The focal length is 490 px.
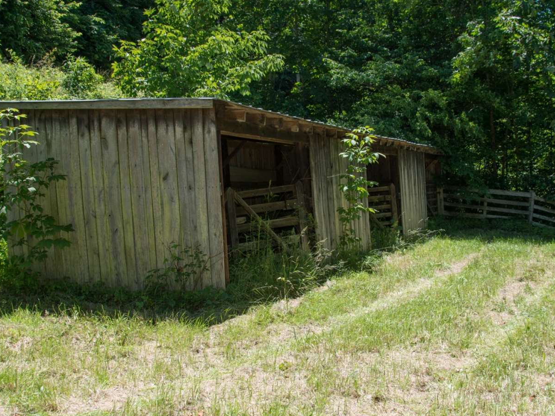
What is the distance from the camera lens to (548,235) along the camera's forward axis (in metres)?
14.1

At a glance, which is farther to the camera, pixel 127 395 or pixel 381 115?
pixel 381 115

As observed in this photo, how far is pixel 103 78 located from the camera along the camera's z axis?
14590 millimetres

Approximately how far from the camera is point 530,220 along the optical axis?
51.0ft

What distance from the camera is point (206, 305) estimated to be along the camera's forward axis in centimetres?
605

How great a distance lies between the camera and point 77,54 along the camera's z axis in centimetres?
1928

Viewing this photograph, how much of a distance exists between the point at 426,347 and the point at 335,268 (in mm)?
3579

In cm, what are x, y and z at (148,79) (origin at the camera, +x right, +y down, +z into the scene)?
(-312, -313, 1189)

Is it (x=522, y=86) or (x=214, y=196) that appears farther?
(x=522, y=86)

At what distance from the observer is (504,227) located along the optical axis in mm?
15436

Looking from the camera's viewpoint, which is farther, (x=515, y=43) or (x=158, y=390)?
(x=515, y=43)

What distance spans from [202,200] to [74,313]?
1912 mm

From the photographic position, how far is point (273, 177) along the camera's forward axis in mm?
10843

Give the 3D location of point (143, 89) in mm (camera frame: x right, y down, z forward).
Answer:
(-3239, -2878, 11938)

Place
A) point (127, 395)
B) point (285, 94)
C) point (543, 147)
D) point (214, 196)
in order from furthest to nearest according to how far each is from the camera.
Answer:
point (285, 94) → point (543, 147) → point (214, 196) → point (127, 395)

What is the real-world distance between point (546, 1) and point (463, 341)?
14938mm

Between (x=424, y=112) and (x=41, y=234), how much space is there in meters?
12.2

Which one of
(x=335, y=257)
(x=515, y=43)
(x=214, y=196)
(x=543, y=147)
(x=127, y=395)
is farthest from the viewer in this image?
(x=543, y=147)

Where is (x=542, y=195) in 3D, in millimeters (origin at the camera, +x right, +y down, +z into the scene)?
(8934, -428, 16039)

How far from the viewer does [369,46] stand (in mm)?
18464

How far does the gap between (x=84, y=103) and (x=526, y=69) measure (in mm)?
14090

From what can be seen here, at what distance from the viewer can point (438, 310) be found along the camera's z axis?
5.69 meters

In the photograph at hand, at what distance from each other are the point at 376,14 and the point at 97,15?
11.8m
